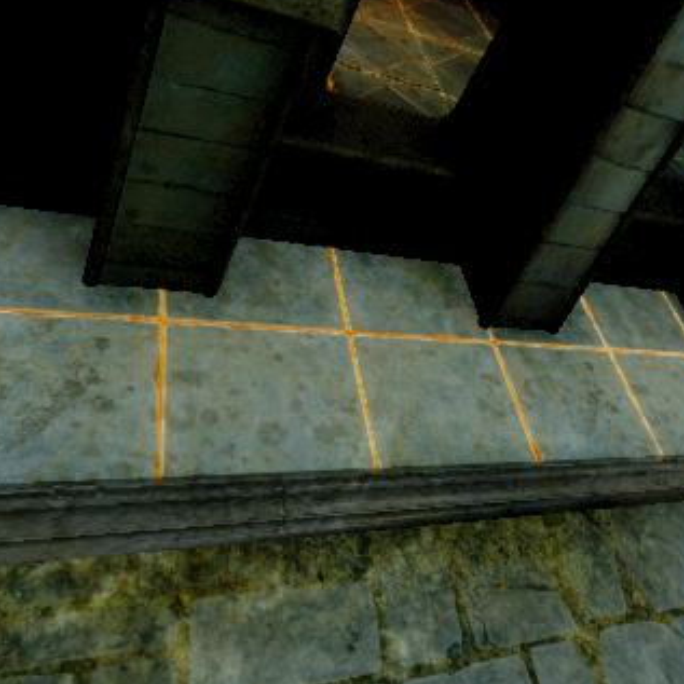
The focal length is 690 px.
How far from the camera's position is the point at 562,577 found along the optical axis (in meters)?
4.37

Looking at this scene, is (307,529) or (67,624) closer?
(67,624)

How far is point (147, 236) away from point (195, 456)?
1.19m

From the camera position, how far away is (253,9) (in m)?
2.70

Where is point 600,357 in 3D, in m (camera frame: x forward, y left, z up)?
(5.31, -2.05, -0.12)

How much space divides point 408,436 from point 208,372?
3.93 feet

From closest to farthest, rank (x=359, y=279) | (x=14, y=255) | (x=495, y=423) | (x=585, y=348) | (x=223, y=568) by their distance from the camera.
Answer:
(x=223, y=568)
(x=14, y=255)
(x=495, y=423)
(x=359, y=279)
(x=585, y=348)

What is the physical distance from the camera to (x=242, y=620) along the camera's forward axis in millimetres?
3693

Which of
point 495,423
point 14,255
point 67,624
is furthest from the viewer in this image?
point 495,423

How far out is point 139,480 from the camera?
11.9ft

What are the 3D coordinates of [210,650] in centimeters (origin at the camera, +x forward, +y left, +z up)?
(357, 53, -133)

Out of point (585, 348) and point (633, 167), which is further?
point (585, 348)

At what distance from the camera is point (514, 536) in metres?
4.43

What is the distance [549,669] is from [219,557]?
187 cm

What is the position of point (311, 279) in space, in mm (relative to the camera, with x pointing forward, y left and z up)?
(4768, 179, 443)

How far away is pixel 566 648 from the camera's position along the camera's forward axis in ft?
13.5

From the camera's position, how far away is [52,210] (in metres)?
4.39

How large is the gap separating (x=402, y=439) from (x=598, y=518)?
62.4 inches

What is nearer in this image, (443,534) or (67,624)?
(67,624)

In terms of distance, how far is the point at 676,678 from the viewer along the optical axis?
420cm

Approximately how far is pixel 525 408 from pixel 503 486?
1.76 ft

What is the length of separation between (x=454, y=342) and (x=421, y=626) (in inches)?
69.4

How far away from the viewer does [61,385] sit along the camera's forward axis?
3.77m
